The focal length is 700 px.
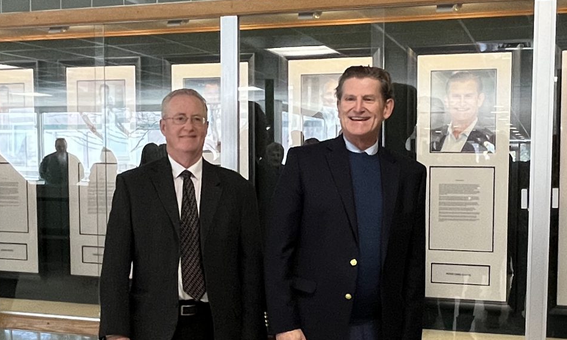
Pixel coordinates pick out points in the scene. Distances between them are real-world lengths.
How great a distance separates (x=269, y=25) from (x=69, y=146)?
1238 mm

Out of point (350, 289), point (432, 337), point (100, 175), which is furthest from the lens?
point (100, 175)

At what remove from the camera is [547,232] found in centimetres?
280

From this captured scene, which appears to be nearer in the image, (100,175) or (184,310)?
(184,310)

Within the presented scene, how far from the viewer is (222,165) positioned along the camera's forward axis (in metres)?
3.29

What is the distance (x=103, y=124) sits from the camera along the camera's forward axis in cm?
359

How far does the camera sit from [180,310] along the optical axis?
107 inches

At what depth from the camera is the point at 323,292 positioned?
254cm

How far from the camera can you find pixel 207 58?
133 inches

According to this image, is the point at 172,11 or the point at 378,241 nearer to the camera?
the point at 378,241

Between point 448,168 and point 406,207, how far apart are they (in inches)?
19.5

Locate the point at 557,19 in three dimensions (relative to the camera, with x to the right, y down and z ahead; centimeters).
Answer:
(112, -62, 283)

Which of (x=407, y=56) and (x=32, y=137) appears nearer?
(x=407, y=56)

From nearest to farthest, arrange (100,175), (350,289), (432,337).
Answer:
1. (350,289)
2. (432,337)
3. (100,175)

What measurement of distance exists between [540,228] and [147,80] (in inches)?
78.4

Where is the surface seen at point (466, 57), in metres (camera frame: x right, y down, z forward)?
(0.79, -0.48, 3.00)

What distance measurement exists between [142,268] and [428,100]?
55.2 inches

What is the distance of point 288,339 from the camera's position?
2.54m

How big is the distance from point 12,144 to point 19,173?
0.50 ft

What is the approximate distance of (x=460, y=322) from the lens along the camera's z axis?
3031 millimetres

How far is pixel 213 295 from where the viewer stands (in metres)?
2.71

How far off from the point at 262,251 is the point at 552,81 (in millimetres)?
1375

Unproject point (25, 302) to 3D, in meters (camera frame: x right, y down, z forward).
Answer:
(-1.38, 0.71, 3.78)
